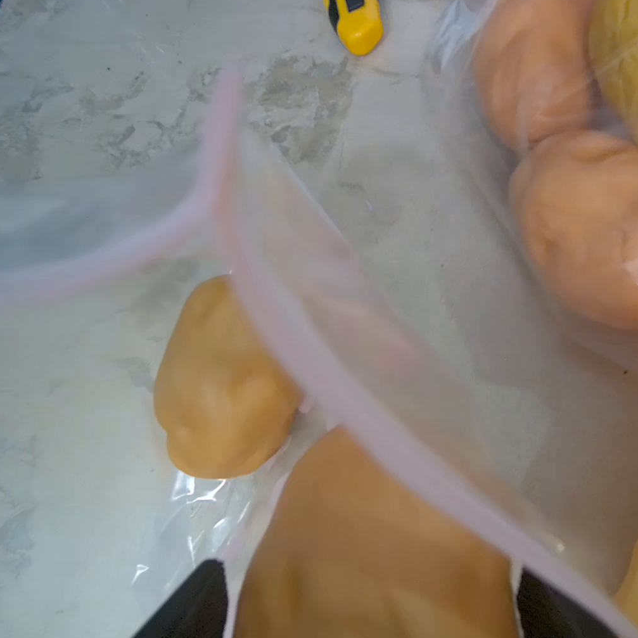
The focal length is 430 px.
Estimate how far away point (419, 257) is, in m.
0.248
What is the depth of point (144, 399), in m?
0.275
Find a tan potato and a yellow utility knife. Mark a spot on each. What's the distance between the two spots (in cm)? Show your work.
Tan potato: pixel (609, 228), depth ≈ 16.4 cm
Yellow utility knife: pixel (351, 0), depth ≈ 29.1 cm
Offset in the image plane ≈ 20.7 cm
Depth offset = 29.1 - 16.4 = 12.7 cm
Distance = √(offset in the image plane² + depth offset²) = √(20.7² + 12.7²) = 24.3 cm
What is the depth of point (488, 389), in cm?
21.9
